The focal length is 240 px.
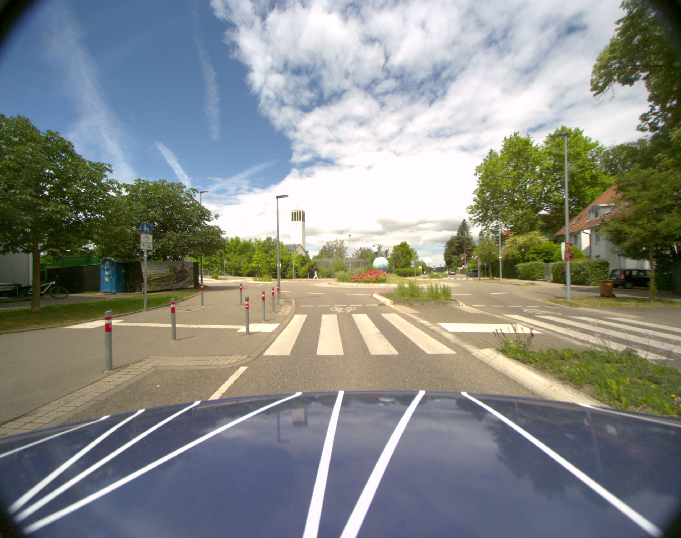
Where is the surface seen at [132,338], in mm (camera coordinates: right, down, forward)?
(-5238, 1671, 5994)

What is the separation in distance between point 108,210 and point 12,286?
992 centimetres

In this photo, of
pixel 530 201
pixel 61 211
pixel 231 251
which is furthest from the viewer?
pixel 231 251

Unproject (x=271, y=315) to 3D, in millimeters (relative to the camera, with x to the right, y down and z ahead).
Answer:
(-2576, 1600, 8764)

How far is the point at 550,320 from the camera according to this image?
782 cm

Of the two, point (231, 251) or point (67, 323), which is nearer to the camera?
point (67, 323)

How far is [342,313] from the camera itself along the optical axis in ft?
30.3

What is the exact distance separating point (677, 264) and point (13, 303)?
35.1 meters

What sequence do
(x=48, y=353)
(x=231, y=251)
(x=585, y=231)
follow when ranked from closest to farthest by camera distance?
(x=48, y=353) → (x=585, y=231) → (x=231, y=251)

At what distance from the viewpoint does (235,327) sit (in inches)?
275

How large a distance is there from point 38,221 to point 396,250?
53014 mm

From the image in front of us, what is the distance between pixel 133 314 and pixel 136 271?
298 inches

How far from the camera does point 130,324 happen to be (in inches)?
290

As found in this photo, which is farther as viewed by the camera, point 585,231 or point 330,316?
point 585,231

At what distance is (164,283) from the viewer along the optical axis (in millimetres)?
15638

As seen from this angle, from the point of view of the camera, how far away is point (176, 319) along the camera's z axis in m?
7.93

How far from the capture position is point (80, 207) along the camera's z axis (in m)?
7.60

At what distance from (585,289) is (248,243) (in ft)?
180

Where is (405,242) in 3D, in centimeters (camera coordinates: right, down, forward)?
(1626, -750, 6087)

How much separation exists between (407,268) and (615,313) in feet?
160

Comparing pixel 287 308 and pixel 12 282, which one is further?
pixel 12 282

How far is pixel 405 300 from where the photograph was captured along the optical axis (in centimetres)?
1097

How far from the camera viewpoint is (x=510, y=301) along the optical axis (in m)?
12.3
